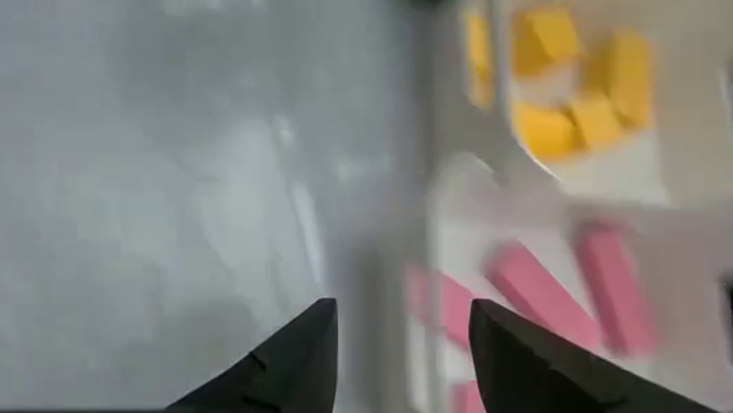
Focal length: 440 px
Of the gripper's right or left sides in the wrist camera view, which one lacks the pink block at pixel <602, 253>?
left
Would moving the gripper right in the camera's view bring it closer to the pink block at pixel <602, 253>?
yes
